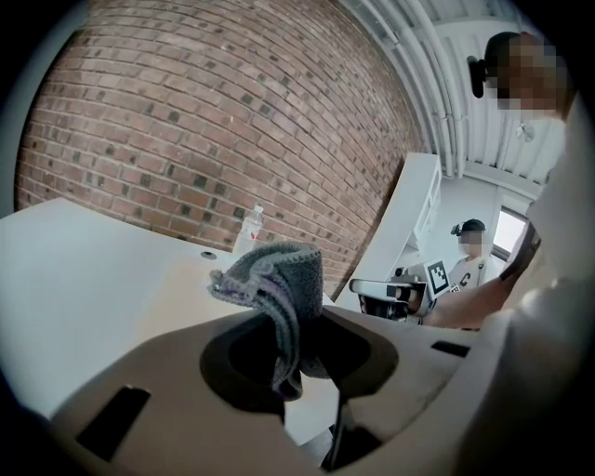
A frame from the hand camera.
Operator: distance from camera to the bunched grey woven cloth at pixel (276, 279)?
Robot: roughly 7.4 cm
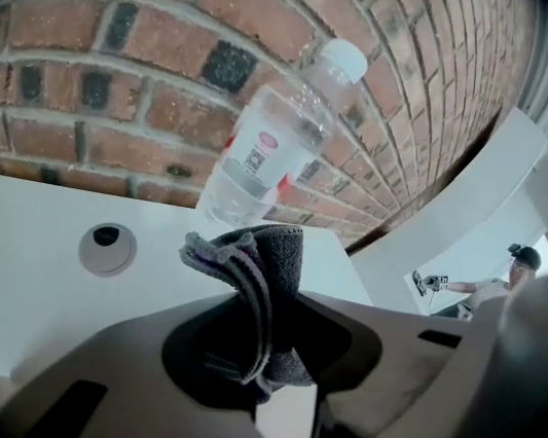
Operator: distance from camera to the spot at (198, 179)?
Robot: roughly 19.1 cm
